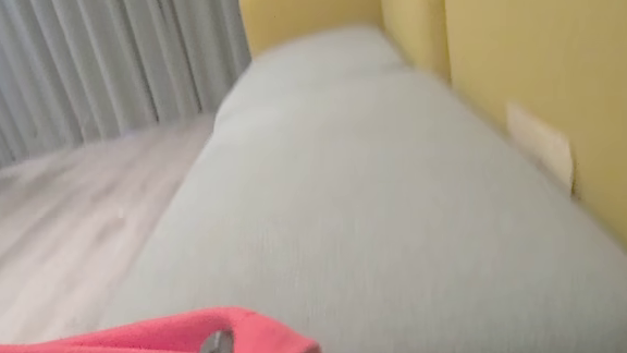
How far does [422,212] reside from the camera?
0.624m

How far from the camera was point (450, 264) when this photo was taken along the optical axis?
1.693 feet

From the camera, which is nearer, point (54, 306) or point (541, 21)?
point (541, 21)

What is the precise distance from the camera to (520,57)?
0.875m

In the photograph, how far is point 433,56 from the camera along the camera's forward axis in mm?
1490

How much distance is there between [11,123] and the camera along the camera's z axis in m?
3.668

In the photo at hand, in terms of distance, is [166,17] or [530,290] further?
[166,17]

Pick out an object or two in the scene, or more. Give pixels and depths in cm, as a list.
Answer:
- grey sofa seat [412,229]: 59.2 cm

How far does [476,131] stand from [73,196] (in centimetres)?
209.0

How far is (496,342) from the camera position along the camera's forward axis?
1.395ft

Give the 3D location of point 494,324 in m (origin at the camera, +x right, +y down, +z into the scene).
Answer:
(0.146, 0.118, 0.437)

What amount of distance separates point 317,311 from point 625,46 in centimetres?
37.6

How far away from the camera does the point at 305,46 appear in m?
2.300

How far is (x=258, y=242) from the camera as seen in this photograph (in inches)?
24.44

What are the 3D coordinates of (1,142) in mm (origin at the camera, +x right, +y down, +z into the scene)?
(-2207, -271, 3703)

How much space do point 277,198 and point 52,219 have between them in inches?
71.30

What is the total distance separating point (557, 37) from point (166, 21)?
3122mm

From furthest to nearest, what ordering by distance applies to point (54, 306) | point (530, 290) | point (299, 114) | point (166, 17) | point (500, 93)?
1. point (166, 17)
2. point (54, 306)
3. point (299, 114)
4. point (500, 93)
5. point (530, 290)
